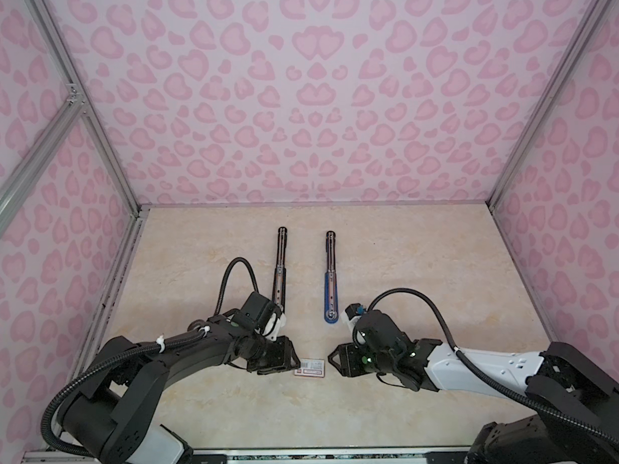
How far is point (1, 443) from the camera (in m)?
0.718
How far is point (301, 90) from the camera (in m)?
0.968
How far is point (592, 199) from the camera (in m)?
0.879
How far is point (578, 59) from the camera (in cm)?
87.7
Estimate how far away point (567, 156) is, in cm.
95.6
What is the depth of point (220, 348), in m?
0.610
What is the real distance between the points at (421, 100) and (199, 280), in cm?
77.0
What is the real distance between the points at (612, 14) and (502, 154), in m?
0.405
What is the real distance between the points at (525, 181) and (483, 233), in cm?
19.2
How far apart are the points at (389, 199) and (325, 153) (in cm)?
28.9
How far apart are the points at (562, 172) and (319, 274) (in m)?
0.686
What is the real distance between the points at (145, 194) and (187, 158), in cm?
21.9
